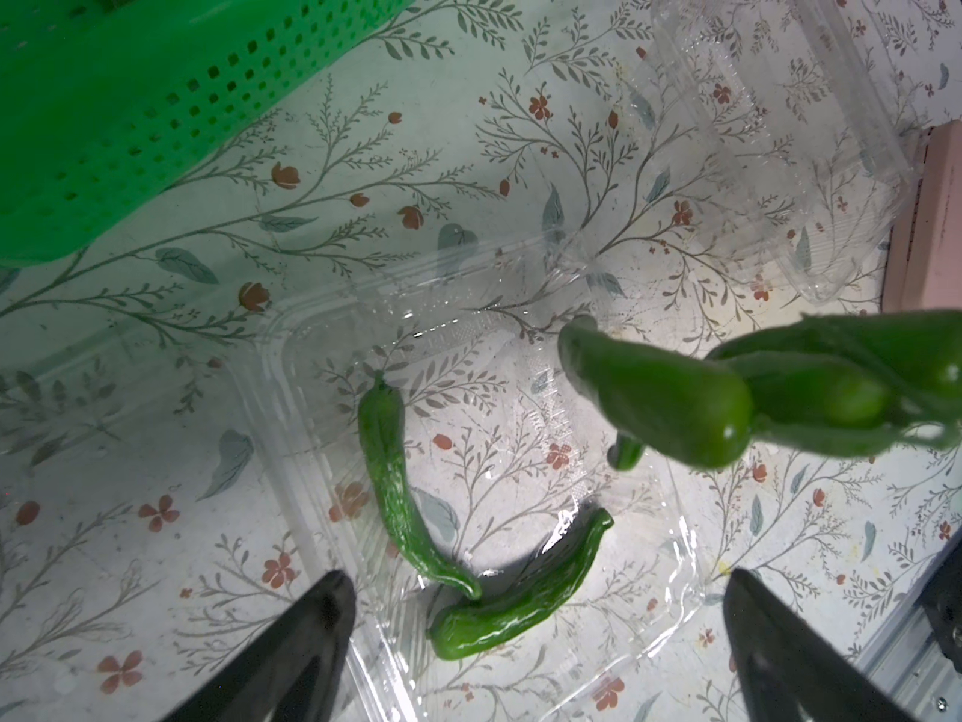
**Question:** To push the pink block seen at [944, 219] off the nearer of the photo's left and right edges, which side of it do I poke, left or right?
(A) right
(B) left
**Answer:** B

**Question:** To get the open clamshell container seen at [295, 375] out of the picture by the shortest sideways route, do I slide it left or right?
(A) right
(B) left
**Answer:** B

